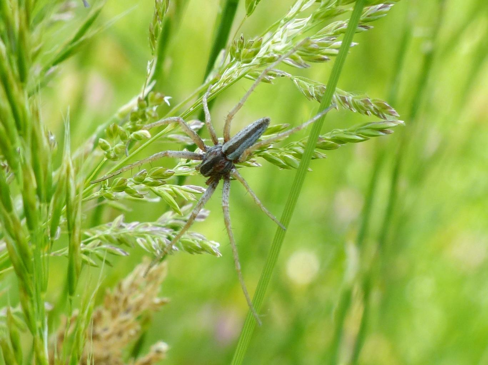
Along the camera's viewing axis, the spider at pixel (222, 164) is 4 in out.
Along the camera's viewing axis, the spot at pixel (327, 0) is 3 in out.
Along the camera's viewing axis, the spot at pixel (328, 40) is 3 in out.
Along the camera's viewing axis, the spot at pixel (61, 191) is 3 in out.
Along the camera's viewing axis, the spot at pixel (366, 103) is 3 in out.
